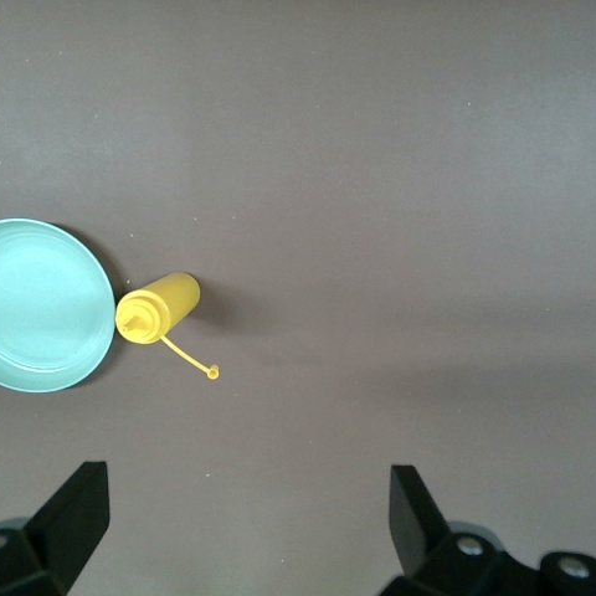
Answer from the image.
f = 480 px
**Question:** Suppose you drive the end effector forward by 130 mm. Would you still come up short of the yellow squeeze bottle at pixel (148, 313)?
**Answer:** Yes.

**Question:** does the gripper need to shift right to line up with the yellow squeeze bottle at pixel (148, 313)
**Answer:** No.

